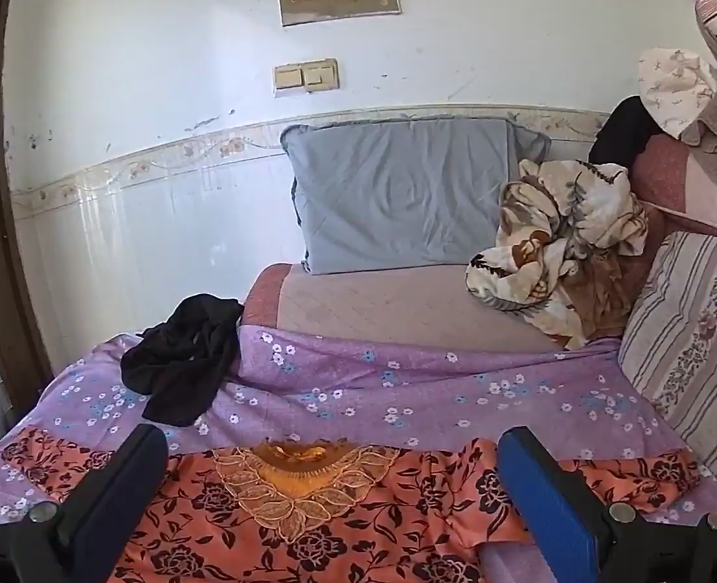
The vector from the surface at [485, 121] to the surface at [629, 102] has a length of 16.8 in.
Comparing the surface at [594, 102] with the surface at [320, 378], the nearer to the camera is the surface at [320, 378].
The surface at [190, 431] appears at a camera distance of 25.5 in.
Comparing the surface at [485, 121] with the surface at [62, 451], the object at greater depth is the surface at [485, 121].
The z-distance from the camera to the surface at [264, 310] is 33.8 in.
